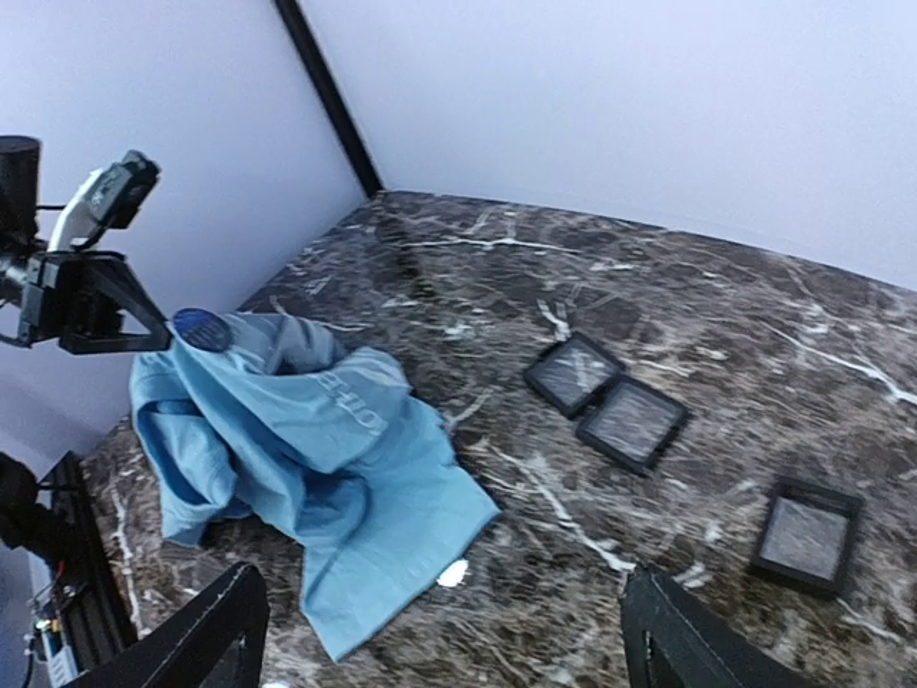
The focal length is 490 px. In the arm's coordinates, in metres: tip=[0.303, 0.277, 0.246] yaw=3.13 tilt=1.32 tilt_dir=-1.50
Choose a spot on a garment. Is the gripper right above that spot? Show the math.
Garment: pixel (288, 429)
Spot straight below the gripper: below the picture
Error right in the picture ≈ -0.147 m
Error up in the picture ≈ 0.167 m
Picture right, in the arm's axes = (cos(yaw), sin(yaw)) = (cos(3.13), sin(3.13)) = (-1.000, 0.012)
Picture up, in the arm's axes = (-sin(yaw), cos(yaw)) = (-0.012, -1.000)
Move = error right × picture right + error up × picture up = -0.147 × (-1.000, 0.012) + 0.167 × (-0.012, -1.000) = (0.145, -0.169) m
New position = tip + move = (0.303, 0.277) + (0.145, -0.169) = (0.448, 0.108) m
Length of the move = √(0.145² + (-0.169)²) = 0.223 m
Lined up (within 0.02 m)? 0.223 ≥ 0.02, so no
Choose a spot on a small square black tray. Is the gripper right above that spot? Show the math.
Small square black tray: pixel (813, 576)
Spot straight below the gripper: below the picture
Error right in the picture ≈ 0.168 m
Error up in the picture ≈ 0.036 m
Picture right, in the arm's axes = (cos(yaw), sin(yaw)) = (cos(3.13), sin(3.13)) = (-1.000, 0.012)
Picture up, in the arm's axes = (-sin(yaw), cos(yaw)) = (-0.012, -1.000)
Move = error right × picture right + error up × picture up = 0.168 × (-1.000, 0.012) + 0.036 × (-0.012, -1.000) = (-0.168, -0.034) m
New position = tip + move = (0.303, 0.277) + (-0.168, -0.034) = (0.135, 0.243) m
Length of the move = √((-0.168)² + (-0.034)²) = 0.171 m
Lined up (within 0.02 m)? 0.171 ≥ 0.02, so no
